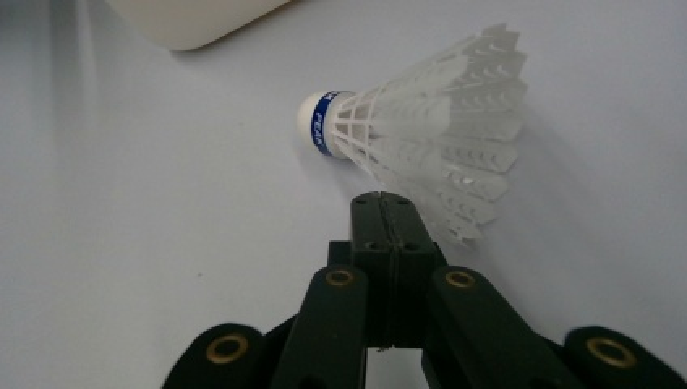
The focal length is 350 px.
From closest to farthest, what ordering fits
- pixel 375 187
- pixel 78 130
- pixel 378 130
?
pixel 378 130, pixel 375 187, pixel 78 130

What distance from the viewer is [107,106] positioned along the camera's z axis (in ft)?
0.661

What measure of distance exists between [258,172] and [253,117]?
1.24 inches

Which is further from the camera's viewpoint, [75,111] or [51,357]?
[75,111]

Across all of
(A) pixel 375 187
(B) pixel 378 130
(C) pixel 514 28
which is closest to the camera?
(B) pixel 378 130

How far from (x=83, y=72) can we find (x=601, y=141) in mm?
280

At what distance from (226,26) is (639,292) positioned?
8.24 inches

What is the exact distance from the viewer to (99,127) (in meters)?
0.196

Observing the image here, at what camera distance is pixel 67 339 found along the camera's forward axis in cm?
14.9

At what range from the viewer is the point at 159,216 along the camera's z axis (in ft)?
0.531

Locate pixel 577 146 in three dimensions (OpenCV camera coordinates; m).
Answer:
(0.088, -0.018, 0.130)

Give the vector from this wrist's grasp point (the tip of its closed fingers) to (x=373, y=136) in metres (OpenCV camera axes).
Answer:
(0.001, -0.027, 0.000)

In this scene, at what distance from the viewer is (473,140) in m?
0.108

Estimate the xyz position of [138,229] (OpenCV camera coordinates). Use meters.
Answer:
(-0.094, 0.016, 0.162)

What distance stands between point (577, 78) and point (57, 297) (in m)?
0.243

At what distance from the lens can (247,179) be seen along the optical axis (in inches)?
6.23

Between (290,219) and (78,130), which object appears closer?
(290,219)

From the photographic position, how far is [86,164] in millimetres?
187

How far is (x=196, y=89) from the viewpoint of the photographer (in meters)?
0.189

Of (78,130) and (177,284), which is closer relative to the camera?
(177,284)

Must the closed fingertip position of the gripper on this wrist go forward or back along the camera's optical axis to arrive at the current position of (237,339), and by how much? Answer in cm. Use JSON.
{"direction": "back", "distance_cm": 5.4}

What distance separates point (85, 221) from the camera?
6.77 inches

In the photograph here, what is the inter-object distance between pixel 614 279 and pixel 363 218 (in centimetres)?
8.6

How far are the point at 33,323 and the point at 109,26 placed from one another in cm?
18.7

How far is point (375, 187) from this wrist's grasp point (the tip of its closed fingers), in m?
0.027

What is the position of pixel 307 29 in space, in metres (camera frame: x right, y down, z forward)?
(-0.019, -0.089, 0.187)

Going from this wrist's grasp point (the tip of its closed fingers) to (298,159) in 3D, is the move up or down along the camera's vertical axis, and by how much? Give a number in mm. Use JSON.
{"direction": "up", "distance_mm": 24}
